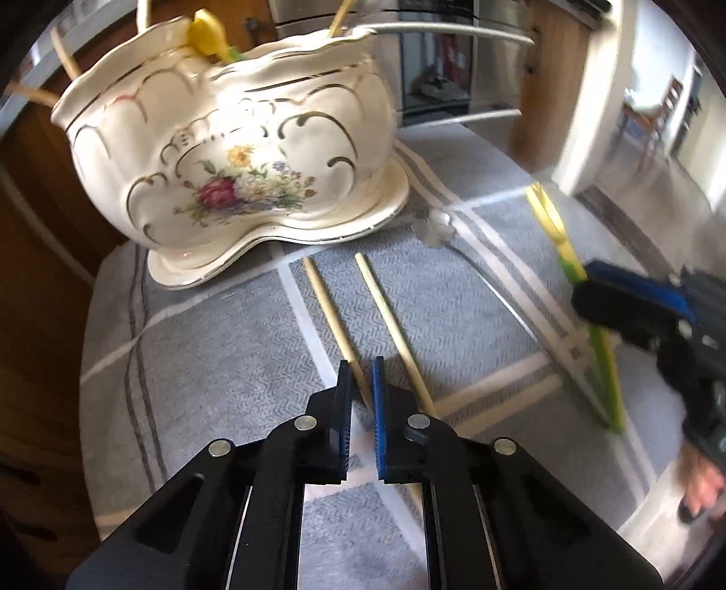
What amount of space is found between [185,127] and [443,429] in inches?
5.84

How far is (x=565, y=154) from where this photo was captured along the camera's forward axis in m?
0.807

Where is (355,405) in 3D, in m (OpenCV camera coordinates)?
(-0.003, 0.049, 0.123)

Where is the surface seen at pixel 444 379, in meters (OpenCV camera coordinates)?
(0.039, 0.038, 0.125)

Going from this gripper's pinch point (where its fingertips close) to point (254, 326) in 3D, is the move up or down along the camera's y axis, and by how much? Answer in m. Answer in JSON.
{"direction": "up", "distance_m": 0.020}

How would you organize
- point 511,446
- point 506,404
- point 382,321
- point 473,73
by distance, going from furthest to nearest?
point 473,73
point 382,321
point 506,404
point 511,446

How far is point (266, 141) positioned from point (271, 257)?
0.089 m

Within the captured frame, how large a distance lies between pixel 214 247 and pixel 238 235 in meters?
0.016

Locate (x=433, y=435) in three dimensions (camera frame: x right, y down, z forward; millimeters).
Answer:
(20, 40, 73)

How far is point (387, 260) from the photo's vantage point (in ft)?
0.536

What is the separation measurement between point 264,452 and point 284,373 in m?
0.070

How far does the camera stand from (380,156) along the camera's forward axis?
0.408 feet

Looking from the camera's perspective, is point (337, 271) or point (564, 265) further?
point (337, 271)

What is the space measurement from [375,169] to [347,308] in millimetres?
74

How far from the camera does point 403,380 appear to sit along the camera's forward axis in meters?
0.127

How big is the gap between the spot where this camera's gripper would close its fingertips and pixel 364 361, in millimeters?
6

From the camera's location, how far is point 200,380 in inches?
5.29

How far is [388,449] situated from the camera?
72mm

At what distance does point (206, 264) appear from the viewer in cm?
14.5

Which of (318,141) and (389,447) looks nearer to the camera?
(389,447)

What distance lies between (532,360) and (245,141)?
169 millimetres

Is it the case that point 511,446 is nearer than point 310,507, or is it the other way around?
point 511,446

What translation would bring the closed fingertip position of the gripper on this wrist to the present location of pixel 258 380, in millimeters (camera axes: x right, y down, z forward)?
(-54, 7, 2)

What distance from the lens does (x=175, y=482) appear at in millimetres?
50

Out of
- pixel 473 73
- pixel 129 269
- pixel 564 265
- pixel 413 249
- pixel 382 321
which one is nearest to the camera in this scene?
pixel 564 265

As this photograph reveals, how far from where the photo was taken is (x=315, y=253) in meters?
0.172

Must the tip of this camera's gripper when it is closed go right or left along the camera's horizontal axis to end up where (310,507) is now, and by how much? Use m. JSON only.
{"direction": "left", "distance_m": 0.024}
